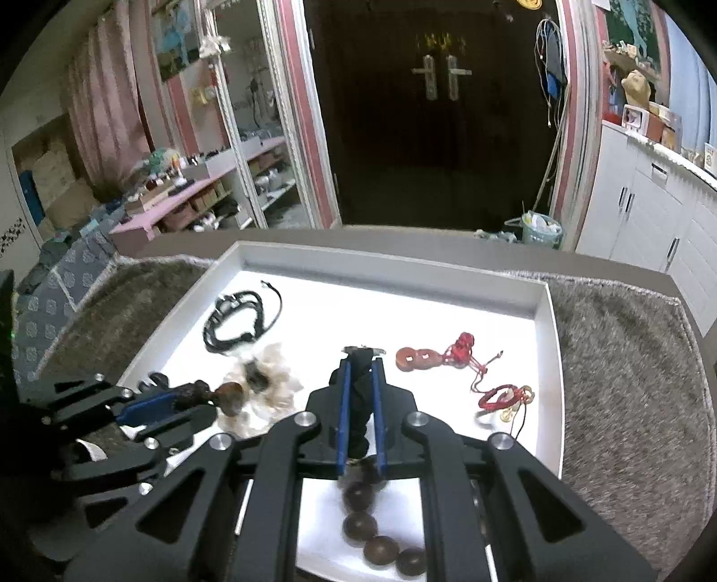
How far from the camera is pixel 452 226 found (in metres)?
1.734

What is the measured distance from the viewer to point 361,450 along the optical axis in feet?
0.402

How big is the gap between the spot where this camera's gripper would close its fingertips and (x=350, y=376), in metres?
0.020

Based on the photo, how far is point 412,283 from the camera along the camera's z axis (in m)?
0.251

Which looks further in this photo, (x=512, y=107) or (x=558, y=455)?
(x=512, y=107)

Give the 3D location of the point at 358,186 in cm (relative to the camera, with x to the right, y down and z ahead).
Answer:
(-0.5, -70.9, 172.9)

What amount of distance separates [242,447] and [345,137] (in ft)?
5.771

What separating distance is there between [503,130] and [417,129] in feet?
1.651

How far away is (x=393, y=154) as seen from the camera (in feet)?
4.965

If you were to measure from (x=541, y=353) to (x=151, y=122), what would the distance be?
7.830ft

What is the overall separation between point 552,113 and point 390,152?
103.7 centimetres

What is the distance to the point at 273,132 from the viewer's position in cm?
183.6

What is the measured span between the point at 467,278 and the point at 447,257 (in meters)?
0.074

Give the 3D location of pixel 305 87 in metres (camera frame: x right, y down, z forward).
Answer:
(-0.300, -1.168, 1.217)

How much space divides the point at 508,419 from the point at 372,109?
1.661 metres

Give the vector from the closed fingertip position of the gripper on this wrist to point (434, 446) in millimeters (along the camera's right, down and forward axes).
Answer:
(20, 6, -63)

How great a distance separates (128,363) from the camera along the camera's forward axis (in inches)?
8.90

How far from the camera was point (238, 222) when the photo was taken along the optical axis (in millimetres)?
1540

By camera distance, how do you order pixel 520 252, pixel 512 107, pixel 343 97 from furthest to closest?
1. pixel 343 97
2. pixel 512 107
3. pixel 520 252

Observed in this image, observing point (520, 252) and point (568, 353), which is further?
point (520, 252)

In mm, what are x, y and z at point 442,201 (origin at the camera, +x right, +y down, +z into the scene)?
(535, -593, 1634)

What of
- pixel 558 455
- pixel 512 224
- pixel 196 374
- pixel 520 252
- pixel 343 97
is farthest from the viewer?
pixel 512 224

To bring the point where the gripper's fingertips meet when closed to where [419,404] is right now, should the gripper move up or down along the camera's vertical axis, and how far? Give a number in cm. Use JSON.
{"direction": "down", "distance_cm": 4.0}

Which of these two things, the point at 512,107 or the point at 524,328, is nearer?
the point at 524,328

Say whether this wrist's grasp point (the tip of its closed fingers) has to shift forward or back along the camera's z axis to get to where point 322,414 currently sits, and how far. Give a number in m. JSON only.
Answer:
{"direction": "back", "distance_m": 0.044}

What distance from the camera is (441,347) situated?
21.0cm

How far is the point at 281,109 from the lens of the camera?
1.134 metres
